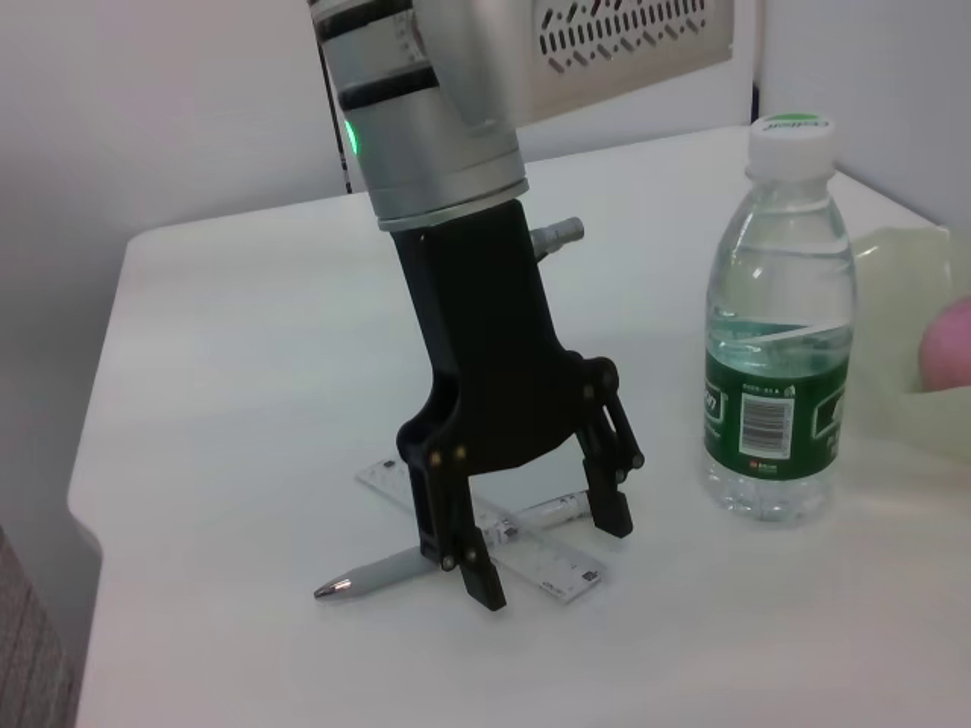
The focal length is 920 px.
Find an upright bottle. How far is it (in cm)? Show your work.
Location: (769, 325)
Opposite edges: (771, 520), (790, 116)
Span in the image = √((790 − 771)² + (520 − 116)²) = 404 px
Actual span ≈ 17.7 cm
Distance from the camera = focal length × actual span ÷ span in the image = 920 × 17.7 ÷ 404 = 40.3 cm
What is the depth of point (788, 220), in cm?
35.7
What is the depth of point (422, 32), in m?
0.27
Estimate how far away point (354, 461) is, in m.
0.49
